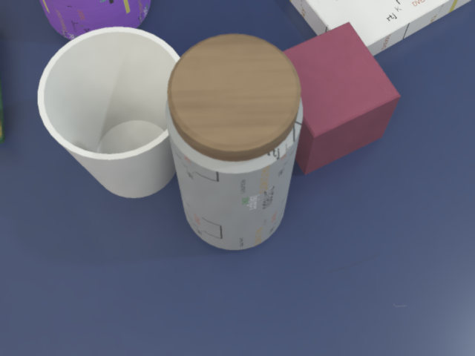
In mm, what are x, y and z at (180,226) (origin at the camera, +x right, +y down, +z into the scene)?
(-35, 30, 421)

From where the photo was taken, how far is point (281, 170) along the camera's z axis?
320 mm

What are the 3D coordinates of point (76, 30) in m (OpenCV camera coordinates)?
(-0.106, -0.097, 0.452)

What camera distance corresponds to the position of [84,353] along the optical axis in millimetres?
393

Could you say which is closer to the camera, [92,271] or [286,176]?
[286,176]

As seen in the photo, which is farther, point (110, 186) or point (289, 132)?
point (110, 186)

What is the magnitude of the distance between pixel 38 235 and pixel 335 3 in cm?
24.3

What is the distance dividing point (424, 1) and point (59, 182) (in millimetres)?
267

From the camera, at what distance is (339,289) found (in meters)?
0.41

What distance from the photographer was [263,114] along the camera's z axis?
28.7 cm

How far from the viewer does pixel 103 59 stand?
38.9cm

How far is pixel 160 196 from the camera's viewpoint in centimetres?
42.9

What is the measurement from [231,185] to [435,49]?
0.23m

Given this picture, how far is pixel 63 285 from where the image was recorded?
40.8cm

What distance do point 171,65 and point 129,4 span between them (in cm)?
9.3

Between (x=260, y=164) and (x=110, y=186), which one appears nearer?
(x=260, y=164)

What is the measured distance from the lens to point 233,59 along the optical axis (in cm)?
29.7
